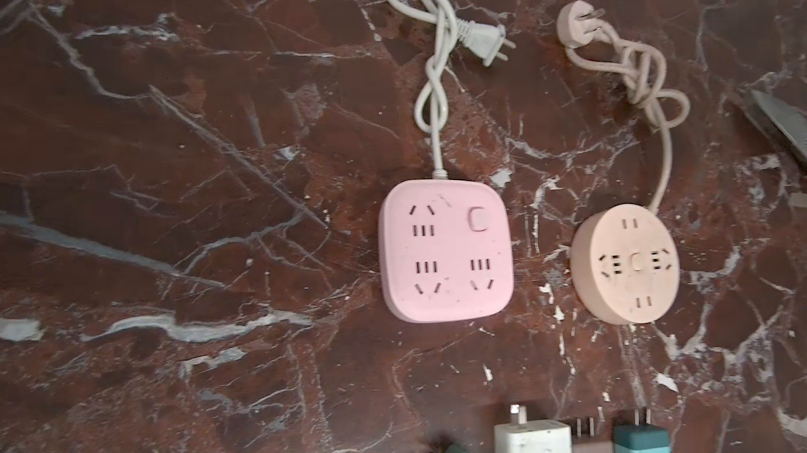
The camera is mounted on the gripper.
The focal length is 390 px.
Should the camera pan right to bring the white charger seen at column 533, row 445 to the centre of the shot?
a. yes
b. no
a.
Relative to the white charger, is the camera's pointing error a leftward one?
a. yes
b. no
a.
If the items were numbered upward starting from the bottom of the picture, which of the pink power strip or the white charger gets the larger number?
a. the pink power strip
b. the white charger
a.
